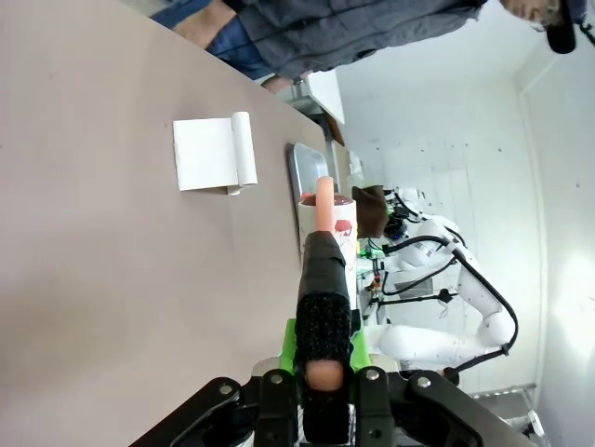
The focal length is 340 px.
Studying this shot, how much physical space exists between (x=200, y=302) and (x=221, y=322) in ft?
0.196

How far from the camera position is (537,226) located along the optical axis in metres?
3.033

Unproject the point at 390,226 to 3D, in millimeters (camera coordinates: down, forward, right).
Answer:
(-5, 1047, 296)

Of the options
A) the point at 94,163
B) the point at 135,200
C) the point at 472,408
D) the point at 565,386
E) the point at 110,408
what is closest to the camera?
the point at 472,408

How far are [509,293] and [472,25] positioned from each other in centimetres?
277.9

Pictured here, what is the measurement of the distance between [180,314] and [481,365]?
13.462 ft

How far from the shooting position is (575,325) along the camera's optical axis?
227.2 centimetres

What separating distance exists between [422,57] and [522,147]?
146.9 cm

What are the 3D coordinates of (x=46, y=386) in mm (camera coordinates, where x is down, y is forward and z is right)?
(141, 218, -225)

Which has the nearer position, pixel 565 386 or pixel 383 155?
pixel 565 386

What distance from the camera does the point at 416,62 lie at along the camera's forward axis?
117.03 inches

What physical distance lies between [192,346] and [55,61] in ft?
1.288

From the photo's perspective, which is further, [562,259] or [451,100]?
[451,100]

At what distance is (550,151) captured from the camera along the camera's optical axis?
8.372ft

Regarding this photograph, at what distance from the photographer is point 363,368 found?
0.109 meters

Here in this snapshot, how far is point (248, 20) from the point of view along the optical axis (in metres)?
0.718

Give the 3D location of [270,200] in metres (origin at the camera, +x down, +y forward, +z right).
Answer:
(-0.060, 0.725, -0.059)

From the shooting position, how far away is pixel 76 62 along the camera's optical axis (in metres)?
0.286

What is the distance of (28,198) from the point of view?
0.772 ft

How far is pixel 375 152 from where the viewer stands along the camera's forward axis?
371.9cm

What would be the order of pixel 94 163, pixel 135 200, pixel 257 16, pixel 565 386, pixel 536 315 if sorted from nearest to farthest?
pixel 94 163 → pixel 135 200 → pixel 257 16 → pixel 565 386 → pixel 536 315

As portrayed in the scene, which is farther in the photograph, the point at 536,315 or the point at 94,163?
the point at 536,315

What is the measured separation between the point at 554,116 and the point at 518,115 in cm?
71.1
